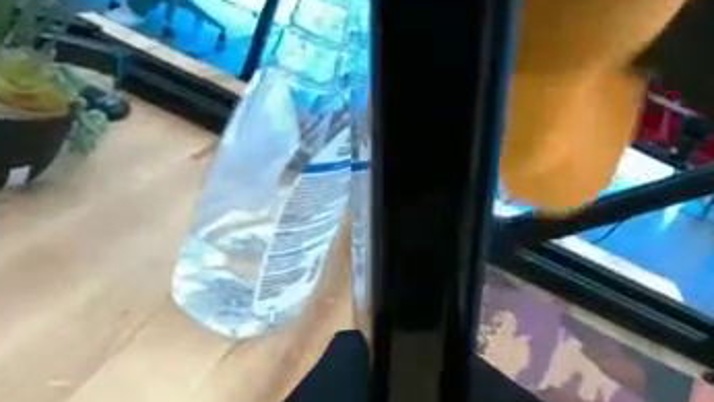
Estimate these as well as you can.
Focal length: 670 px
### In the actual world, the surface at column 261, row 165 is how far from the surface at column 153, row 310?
10.9 cm

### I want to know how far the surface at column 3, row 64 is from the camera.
40.5 cm

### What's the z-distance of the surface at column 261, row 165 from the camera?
35.7 cm

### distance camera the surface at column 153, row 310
38.3 cm

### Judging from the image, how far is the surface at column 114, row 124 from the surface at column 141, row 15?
321.9 cm

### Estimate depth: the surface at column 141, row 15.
353.9 cm

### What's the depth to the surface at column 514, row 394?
8.0 cm

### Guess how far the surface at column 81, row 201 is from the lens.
45.8 cm

